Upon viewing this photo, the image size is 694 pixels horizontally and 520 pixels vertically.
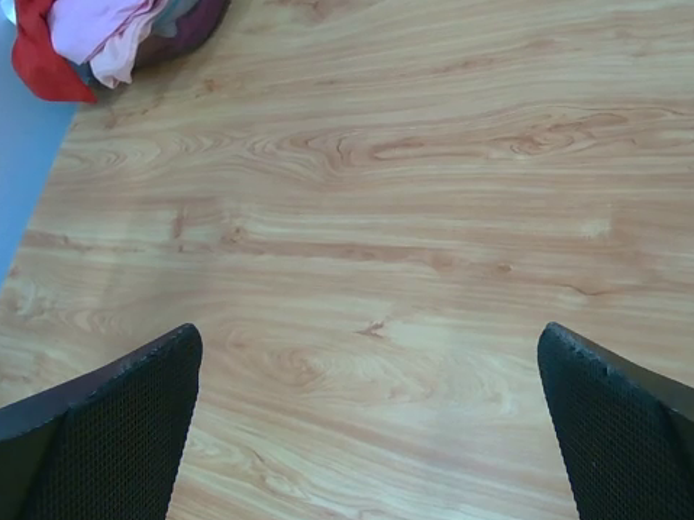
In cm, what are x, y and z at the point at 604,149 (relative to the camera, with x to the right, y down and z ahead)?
(18.0, -7.7, 38.2)

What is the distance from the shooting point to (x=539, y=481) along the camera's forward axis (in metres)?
0.333

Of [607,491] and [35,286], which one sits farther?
[35,286]

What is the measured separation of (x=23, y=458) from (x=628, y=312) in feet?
1.114

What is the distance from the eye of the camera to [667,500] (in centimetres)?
8.4

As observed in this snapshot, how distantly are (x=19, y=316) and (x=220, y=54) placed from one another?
1.360 ft

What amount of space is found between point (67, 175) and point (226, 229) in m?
0.352

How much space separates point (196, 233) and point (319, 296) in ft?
0.611

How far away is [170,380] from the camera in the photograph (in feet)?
0.422

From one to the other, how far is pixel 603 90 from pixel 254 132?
1.136 feet

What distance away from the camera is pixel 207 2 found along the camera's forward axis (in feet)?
2.224

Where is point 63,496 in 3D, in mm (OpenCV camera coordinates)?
(-43, 36, 86)

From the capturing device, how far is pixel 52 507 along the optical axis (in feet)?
0.273

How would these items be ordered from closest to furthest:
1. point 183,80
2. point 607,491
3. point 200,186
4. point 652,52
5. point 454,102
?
point 607,491 → point 652,52 → point 454,102 → point 200,186 → point 183,80

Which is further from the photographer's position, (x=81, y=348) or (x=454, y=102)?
(x=81, y=348)

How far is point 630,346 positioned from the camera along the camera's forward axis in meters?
0.330

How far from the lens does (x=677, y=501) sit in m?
0.081

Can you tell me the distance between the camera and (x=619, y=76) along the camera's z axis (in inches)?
15.54

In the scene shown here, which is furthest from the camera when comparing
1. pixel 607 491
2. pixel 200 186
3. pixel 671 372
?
pixel 200 186

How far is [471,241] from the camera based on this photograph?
0.414m

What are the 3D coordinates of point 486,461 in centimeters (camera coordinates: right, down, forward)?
(8.9, 12.9, 35.4)

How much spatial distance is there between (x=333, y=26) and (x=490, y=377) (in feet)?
1.331

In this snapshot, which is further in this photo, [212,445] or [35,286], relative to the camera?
[35,286]
